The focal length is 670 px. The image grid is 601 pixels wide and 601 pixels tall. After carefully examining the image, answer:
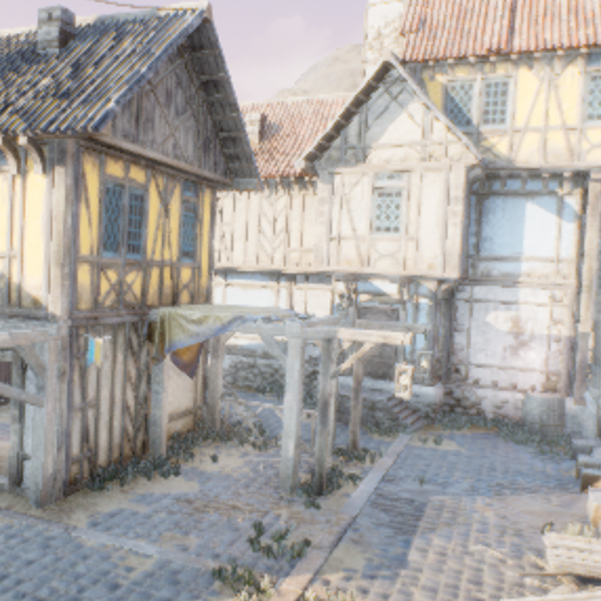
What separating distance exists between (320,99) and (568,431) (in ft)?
42.3

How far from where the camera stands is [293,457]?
1220 centimetres

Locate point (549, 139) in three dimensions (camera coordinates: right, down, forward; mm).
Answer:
(6273, -4182, 18629)

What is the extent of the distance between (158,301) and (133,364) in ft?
4.81

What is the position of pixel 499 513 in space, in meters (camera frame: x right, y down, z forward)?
(3.26, 3.62, 12.13)

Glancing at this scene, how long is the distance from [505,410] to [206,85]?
11.9 metres

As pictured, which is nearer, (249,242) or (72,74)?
(72,74)

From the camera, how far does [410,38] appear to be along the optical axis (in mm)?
19743

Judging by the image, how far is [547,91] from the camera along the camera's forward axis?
1858cm

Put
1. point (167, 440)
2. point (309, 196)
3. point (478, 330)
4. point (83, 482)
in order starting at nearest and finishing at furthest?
1. point (83, 482)
2. point (167, 440)
3. point (478, 330)
4. point (309, 196)

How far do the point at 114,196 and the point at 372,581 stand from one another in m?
7.37

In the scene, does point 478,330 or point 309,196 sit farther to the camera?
point 309,196

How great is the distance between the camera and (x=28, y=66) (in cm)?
1189

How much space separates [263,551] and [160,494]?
9.36ft

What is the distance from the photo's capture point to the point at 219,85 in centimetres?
1393

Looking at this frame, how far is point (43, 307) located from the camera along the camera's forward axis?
34.0 ft

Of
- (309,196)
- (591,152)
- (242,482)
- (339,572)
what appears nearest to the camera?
(339,572)

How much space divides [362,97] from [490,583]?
13.8m

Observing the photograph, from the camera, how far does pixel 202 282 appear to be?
50.3 feet

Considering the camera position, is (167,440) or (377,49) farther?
(377,49)

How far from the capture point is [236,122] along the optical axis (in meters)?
14.6

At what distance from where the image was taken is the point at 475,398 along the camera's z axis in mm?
19641

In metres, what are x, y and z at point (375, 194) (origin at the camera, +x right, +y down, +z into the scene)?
(1.97, -3.01, 19.53)
